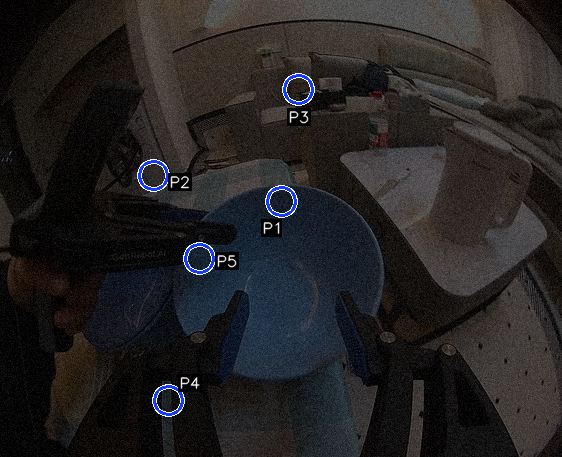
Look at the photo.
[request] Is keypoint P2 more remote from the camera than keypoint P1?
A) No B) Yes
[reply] B
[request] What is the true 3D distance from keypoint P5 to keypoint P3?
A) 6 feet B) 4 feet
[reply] A
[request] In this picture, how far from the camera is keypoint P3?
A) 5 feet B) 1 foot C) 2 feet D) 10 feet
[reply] A
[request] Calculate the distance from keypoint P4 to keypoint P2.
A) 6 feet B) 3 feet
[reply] A
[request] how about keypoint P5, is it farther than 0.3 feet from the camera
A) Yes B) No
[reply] A
